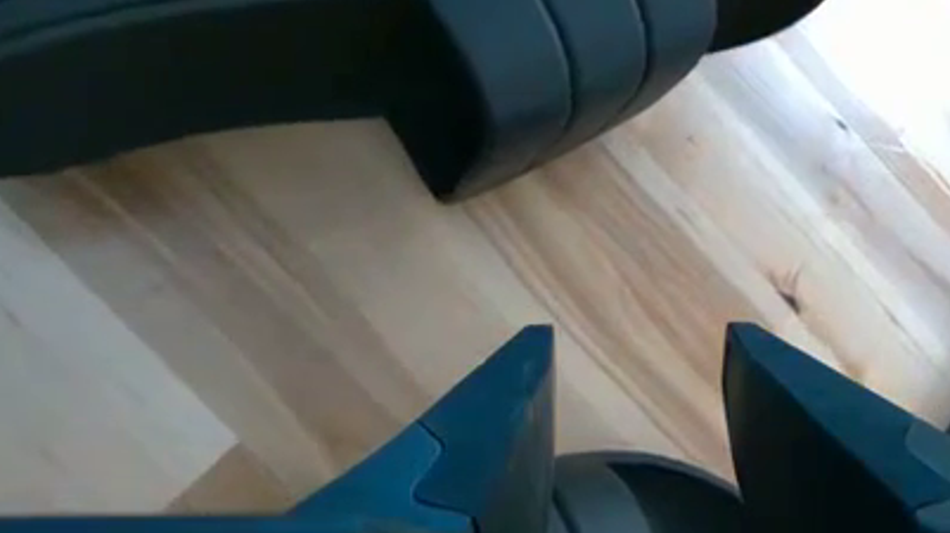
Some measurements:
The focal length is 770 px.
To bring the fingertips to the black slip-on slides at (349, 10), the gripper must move 66 mm left, 39 mm up and 98 mm forward.
